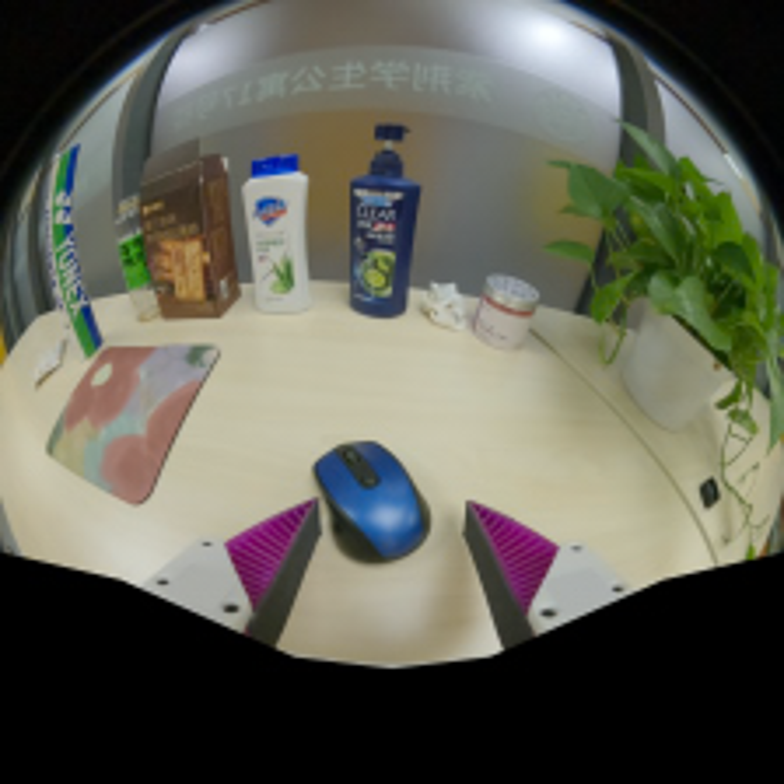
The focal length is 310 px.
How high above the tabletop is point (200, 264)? About 8.2 cm
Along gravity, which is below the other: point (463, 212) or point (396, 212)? Point (463, 212)
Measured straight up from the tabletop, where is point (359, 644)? About 0.0 cm
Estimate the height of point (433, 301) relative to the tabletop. About 2.5 cm
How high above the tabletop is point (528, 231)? About 10.4 cm
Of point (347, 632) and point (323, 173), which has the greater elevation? Point (323, 173)
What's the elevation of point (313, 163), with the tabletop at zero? About 18.3 cm
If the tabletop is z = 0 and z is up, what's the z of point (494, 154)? About 23.1 cm
